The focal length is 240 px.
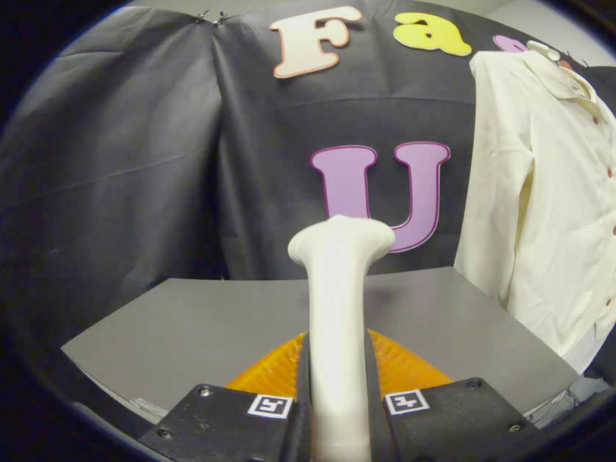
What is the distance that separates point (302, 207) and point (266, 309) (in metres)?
0.360

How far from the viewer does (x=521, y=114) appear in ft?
0.491

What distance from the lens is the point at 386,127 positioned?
48.3 cm

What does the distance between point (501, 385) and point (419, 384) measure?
0.100m

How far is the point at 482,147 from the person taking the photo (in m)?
0.217

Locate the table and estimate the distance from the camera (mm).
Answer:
(203, 320), 253 mm

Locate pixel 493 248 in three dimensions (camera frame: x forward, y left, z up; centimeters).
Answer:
(21.8, -21.2, -2.2)

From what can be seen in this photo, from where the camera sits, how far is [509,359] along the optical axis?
111 millimetres

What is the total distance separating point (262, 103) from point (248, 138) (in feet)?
0.362

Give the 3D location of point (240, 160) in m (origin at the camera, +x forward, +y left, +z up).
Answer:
(0.547, 0.169, 0.195)

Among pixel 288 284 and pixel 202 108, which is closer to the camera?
pixel 288 284

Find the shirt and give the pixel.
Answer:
[555,196]

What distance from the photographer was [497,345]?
0.442 feet

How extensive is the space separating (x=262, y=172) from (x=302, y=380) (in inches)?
21.62

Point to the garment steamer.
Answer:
(339, 306)

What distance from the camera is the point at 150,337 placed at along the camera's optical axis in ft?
0.675

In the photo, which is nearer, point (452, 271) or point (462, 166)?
point (452, 271)

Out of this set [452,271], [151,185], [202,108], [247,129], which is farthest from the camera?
[247,129]

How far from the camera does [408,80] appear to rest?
0.438 m

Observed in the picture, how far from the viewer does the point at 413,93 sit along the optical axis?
1.458ft
